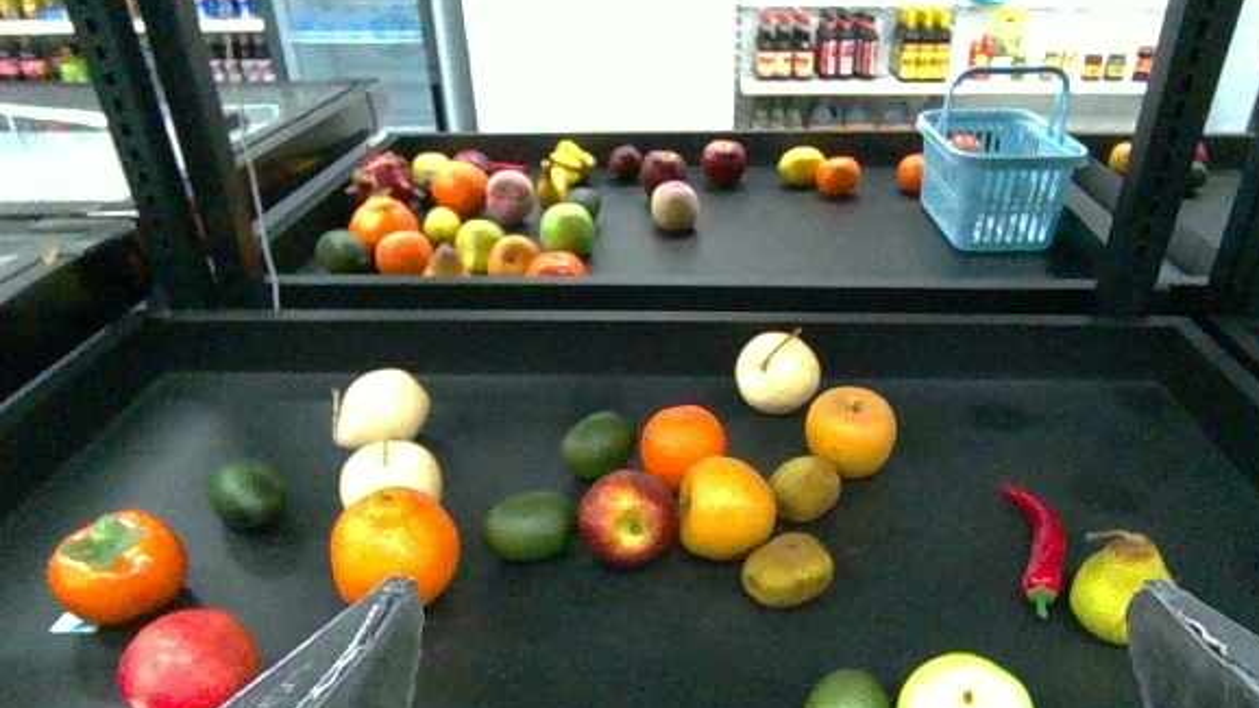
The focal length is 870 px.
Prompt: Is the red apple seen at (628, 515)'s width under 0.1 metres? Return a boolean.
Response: true

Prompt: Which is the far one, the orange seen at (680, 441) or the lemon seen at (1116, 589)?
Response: The orange sits farther back.

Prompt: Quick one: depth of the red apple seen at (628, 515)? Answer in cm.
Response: Roughly 68.9 centimetres.

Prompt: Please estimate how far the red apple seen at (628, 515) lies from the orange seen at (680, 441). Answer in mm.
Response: Around 116 millimetres.

